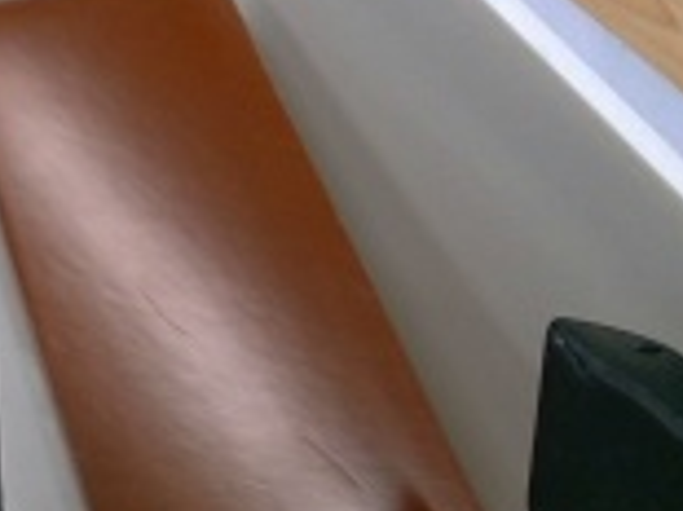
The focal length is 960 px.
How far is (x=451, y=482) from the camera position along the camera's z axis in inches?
4.97

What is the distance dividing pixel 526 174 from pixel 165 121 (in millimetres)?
54

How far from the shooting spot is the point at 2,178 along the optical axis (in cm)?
13.5

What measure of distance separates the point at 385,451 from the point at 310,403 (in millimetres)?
12

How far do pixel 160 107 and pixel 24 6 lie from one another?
1.17 inches

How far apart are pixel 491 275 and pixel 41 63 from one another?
79 millimetres

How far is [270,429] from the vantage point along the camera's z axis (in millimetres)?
125

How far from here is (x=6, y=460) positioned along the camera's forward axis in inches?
6.60

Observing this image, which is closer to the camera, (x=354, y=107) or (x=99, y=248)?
(x=99, y=248)

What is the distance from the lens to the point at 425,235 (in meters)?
0.169

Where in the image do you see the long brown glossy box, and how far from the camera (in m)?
(244,433), 0.124 m

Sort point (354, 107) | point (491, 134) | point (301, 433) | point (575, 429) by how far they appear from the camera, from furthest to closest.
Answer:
point (354, 107), point (491, 134), point (301, 433), point (575, 429)

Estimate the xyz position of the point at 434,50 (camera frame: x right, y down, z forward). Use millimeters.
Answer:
(13, -31, 150)

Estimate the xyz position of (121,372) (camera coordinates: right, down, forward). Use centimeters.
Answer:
(-2.9, 1.6, 12.4)

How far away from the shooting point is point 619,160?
5.21 inches

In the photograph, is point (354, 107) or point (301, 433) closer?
point (301, 433)

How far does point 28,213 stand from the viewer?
0.134 meters

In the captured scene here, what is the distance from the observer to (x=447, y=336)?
17.5 centimetres
